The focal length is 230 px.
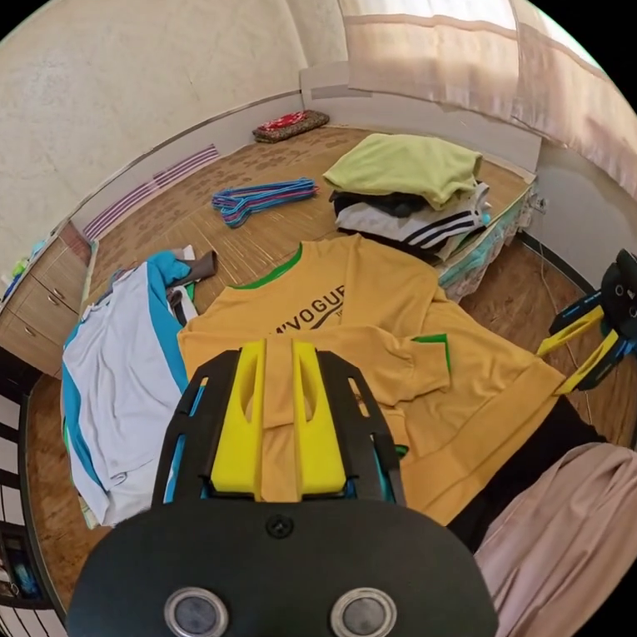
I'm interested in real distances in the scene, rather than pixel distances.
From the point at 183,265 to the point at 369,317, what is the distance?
53.7cm

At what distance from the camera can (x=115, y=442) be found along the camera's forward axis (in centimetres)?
32.8

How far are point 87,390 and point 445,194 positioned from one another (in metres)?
0.93

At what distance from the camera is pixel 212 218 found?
0.87m

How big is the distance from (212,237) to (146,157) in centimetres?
141.5

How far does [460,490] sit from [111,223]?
90.69 inches

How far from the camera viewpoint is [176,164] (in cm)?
142.7

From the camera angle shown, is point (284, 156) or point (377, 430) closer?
point (377, 430)

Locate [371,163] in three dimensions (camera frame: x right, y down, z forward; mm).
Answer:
(131, -360, 478)

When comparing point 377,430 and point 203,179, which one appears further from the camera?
point 203,179

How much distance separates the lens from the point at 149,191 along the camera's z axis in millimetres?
1386

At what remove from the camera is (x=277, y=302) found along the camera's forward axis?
1.630 ft

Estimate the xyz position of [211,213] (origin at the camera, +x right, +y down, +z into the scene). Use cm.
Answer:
(-45.9, -47.7, 90.9)

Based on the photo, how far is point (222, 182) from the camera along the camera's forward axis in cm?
117.8

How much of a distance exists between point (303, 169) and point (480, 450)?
1.24 metres

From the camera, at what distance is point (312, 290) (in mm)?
500

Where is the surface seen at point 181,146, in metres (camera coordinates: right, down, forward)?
(-1.021, -1.421, 1.375)

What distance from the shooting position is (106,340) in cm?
48.9

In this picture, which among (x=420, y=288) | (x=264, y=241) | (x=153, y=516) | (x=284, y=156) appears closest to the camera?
(x=153, y=516)

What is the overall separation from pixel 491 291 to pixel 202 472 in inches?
55.74

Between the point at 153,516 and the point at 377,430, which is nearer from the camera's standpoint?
the point at 153,516

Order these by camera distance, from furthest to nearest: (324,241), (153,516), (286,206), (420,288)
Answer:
(286,206) > (324,241) > (420,288) > (153,516)

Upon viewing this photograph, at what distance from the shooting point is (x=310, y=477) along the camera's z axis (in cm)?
5.8
